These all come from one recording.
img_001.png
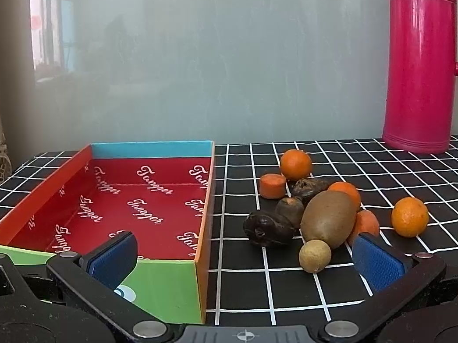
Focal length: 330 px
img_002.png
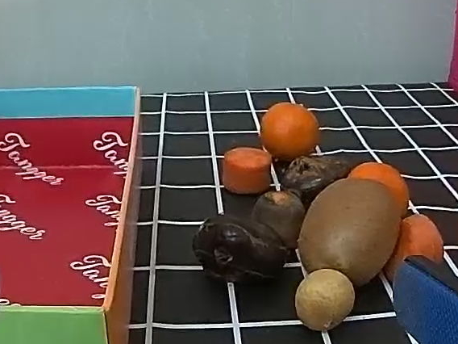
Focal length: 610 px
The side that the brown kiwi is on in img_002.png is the right.
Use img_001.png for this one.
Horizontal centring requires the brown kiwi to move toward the left.
